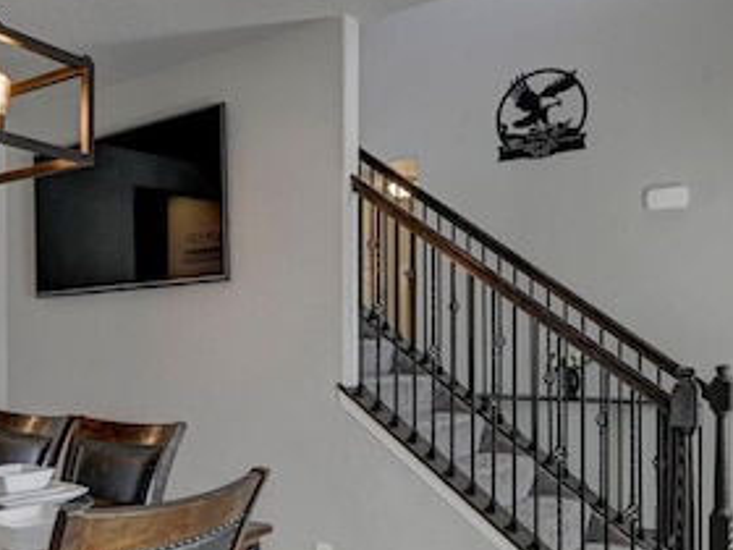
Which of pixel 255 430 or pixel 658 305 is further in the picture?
pixel 658 305

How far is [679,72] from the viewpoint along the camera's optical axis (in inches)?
205

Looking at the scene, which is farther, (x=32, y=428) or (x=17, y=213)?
(x=17, y=213)

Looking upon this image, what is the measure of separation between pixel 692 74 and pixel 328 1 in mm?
2566

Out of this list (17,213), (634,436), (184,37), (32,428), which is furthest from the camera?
(17,213)

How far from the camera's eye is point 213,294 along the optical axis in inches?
154

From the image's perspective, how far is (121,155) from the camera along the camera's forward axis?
168 inches

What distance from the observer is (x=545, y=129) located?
551 centimetres

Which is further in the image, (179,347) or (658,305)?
(658,305)

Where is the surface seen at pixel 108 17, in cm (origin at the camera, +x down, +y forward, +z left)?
(-109, 348, 112)

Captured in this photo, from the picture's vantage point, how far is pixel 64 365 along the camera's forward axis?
14.5 ft

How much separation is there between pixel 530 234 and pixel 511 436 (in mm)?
2247

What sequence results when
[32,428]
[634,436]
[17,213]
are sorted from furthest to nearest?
[17,213] > [634,436] > [32,428]

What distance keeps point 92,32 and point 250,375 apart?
5.60 ft

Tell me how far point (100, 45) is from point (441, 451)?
95.3 inches

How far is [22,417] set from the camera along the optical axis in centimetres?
268

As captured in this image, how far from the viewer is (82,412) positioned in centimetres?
427

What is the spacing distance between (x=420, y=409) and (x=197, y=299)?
49.2 inches

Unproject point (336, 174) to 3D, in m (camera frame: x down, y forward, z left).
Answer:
(-0.42, 3.62, 0.15)

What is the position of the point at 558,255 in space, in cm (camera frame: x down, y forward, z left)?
(-9, 538, -114)

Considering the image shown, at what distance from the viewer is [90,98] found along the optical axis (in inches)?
86.5

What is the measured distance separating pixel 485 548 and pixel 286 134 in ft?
6.47

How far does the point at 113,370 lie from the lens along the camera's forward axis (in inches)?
166
